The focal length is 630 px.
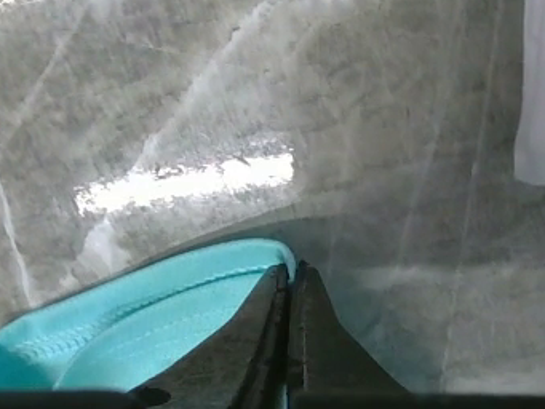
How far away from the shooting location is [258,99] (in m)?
0.14

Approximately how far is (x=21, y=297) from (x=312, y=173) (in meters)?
0.10

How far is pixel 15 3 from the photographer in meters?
0.14

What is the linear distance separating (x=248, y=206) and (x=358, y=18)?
5.3cm

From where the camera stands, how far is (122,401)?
35 millimetres

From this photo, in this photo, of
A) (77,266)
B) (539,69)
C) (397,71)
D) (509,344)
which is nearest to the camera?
(539,69)

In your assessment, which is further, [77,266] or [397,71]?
[77,266]

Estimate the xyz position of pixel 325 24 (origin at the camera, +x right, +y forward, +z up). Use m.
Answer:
(0.011, 0.128, 0.037)

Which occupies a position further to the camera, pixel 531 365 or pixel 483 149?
pixel 531 365

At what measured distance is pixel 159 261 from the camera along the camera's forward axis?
16.8 centimetres

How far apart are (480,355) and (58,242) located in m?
0.12

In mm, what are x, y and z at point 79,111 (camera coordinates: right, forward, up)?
(-45, 151, 22)

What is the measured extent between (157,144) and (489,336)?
0.313ft

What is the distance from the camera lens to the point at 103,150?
0.15 meters

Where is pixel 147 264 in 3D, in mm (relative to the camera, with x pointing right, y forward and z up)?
(-33, 170, -16)

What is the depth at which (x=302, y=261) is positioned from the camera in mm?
151

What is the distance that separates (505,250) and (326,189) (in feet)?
0.14

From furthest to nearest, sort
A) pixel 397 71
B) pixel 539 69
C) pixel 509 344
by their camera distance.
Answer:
1. pixel 509 344
2. pixel 397 71
3. pixel 539 69

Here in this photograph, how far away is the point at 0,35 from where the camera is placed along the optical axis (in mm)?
146

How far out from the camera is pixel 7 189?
0.17m

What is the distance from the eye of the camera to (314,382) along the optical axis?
80 mm
